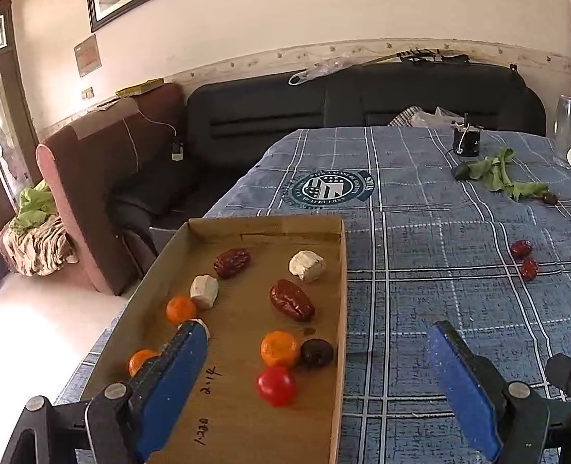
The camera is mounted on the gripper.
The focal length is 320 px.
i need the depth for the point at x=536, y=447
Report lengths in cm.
approx. 4.0 cm
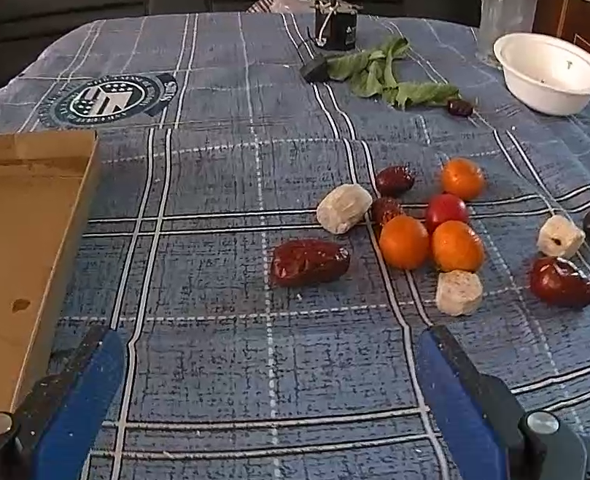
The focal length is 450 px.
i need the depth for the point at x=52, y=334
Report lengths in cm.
approx. 20.3 cm
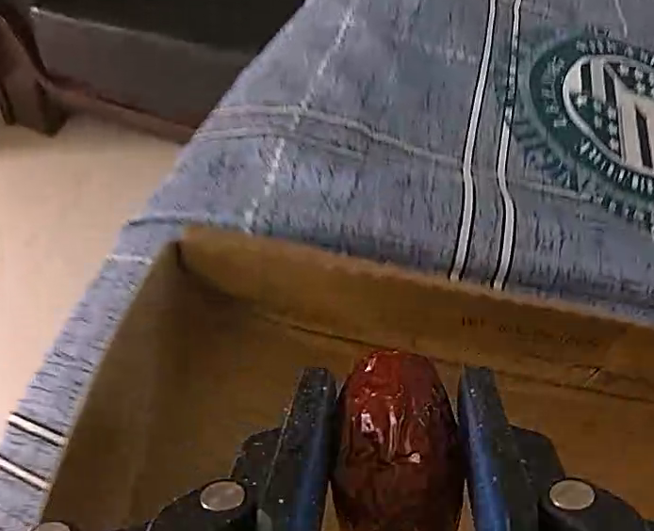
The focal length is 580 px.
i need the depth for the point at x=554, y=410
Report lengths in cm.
approx. 16.5 cm
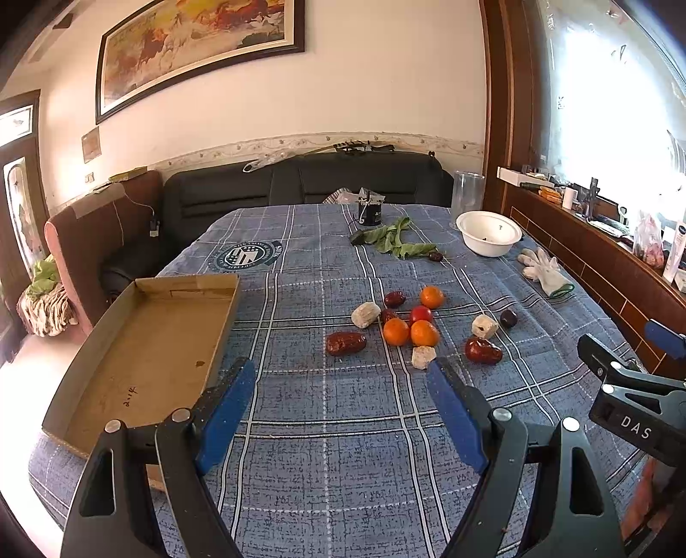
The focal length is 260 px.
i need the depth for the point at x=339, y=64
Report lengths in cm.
approx. 119.4 cm
